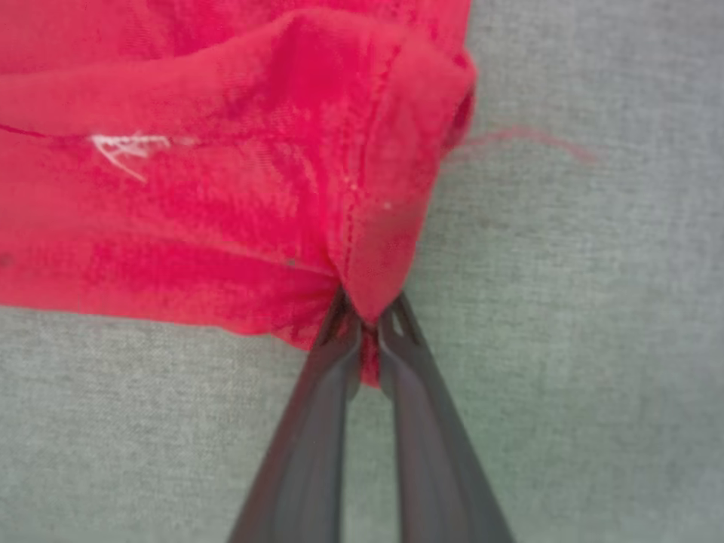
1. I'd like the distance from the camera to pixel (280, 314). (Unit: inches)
I'd say 3.9 inches.
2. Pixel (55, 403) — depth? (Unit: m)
Its depth is about 0.107 metres.
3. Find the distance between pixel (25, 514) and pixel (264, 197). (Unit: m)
I'd say 0.135 metres.
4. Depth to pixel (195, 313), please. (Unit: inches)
Depth: 3.9 inches.
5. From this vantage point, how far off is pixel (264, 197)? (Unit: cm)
Roughly 9.2 centimetres from the viewpoint.
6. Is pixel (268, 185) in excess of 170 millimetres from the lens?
No.
